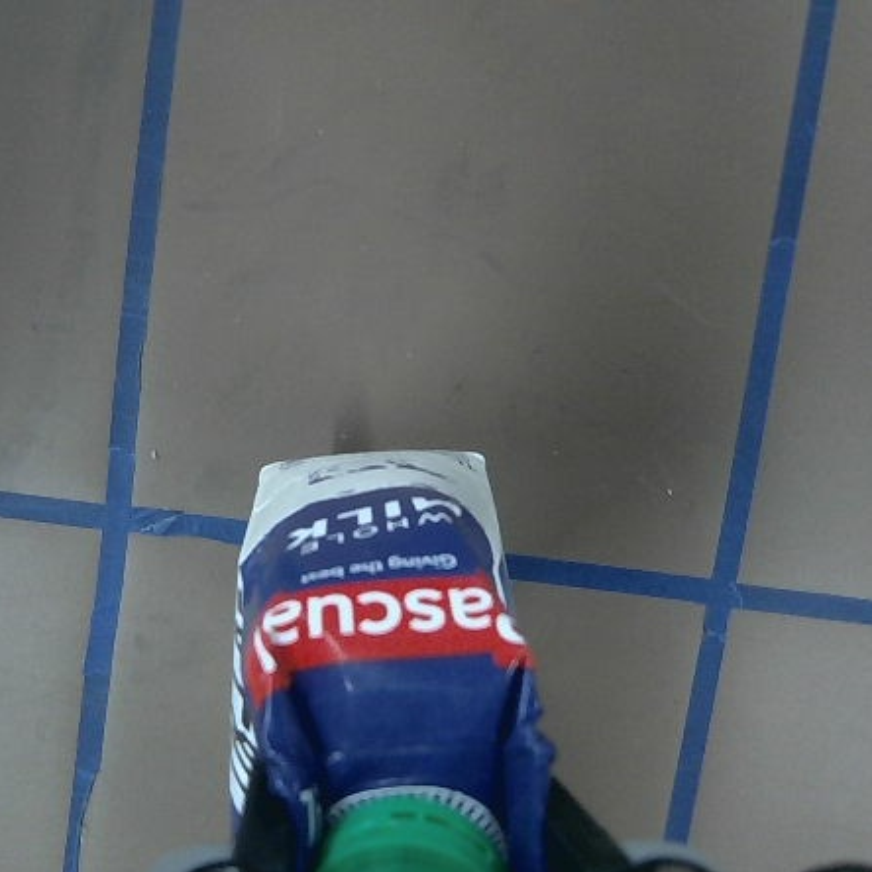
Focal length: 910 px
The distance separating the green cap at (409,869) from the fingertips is 3.6 cm.
